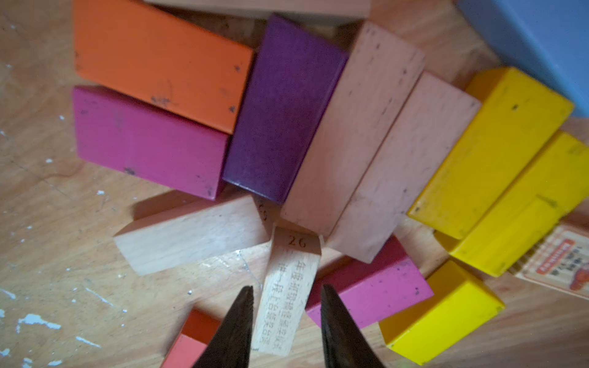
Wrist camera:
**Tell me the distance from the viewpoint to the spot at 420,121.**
About 0.077m

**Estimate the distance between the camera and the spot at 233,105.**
About 0.079m

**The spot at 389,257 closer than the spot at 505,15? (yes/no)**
No

